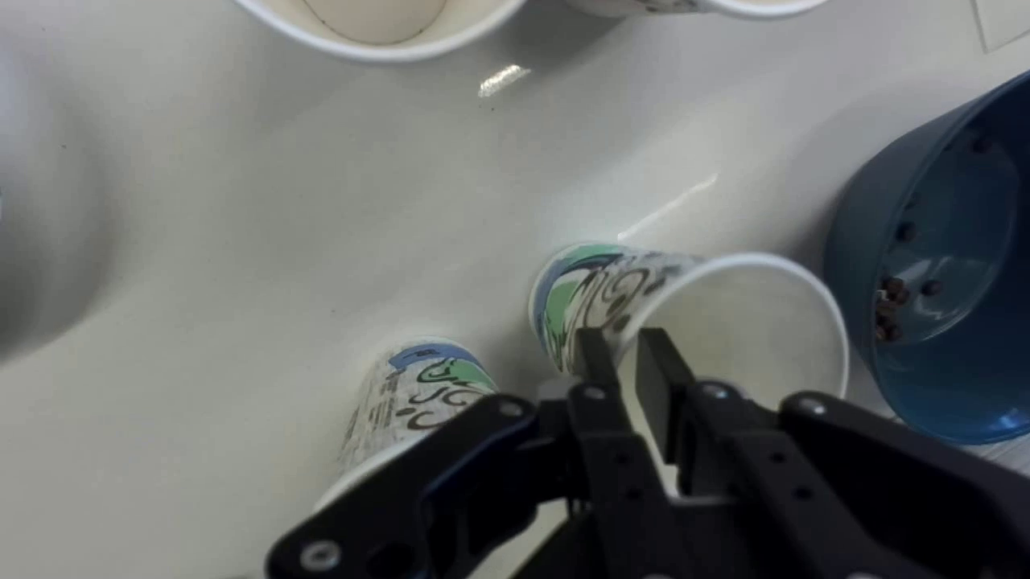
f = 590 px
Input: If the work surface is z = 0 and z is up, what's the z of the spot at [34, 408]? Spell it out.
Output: zero centimetres
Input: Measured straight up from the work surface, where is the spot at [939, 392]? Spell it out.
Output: three centimetres
